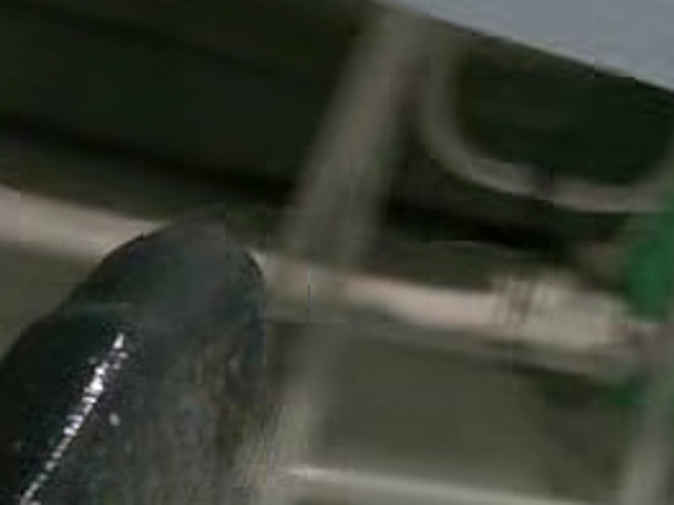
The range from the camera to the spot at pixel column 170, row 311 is 8.2 cm.
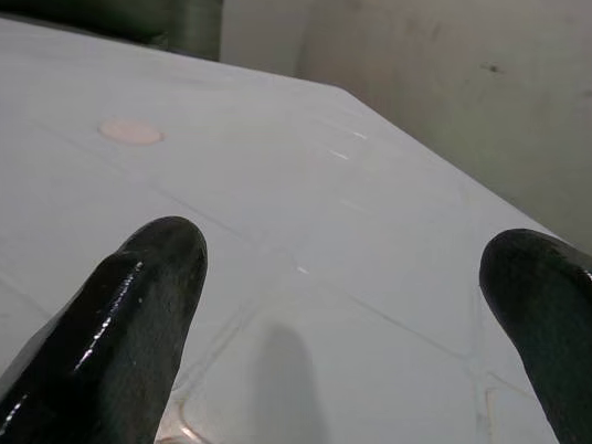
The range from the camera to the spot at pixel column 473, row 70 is 89.1 cm.
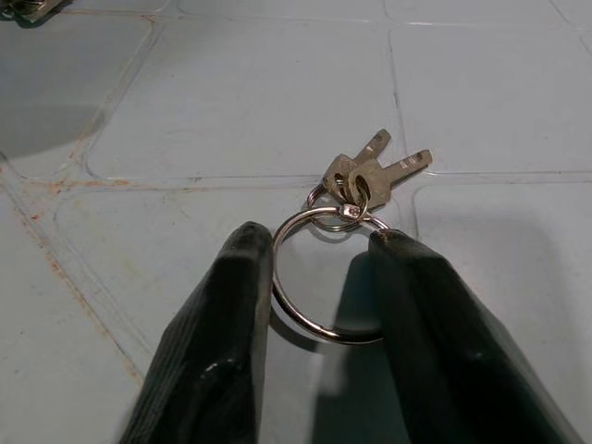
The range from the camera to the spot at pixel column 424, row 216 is 11.8 cm.
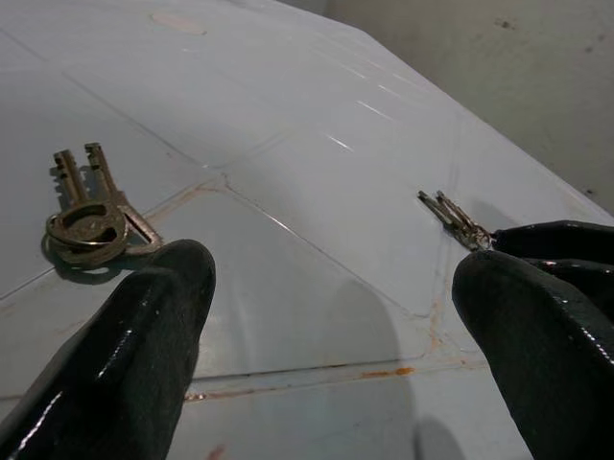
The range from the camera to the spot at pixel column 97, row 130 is 16.6 cm.
